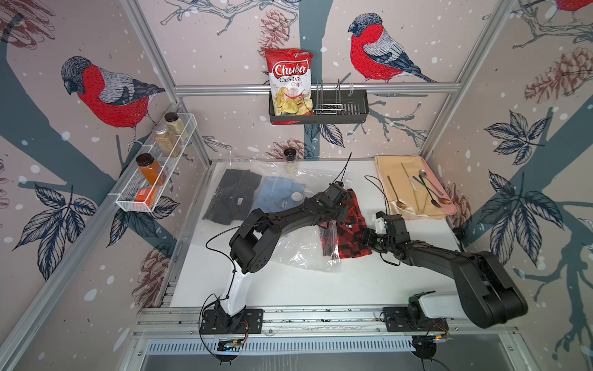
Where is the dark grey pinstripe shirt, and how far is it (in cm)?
(232, 199), 103.2 cm
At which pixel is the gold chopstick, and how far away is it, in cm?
(412, 183), 112.3 cm
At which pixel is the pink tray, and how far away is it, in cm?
(448, 207), 102.4 cm
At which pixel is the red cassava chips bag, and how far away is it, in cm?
(290, 70), 83.0 cm
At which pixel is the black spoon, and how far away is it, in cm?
(436, 203), 104.2 cm
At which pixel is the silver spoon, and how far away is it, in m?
(422, 173), 1.154 m
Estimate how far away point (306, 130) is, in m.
1.16
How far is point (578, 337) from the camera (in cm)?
57.0
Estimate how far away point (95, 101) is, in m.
0.63
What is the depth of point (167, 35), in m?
0.81
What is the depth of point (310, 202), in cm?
70.2
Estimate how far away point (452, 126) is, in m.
1.03
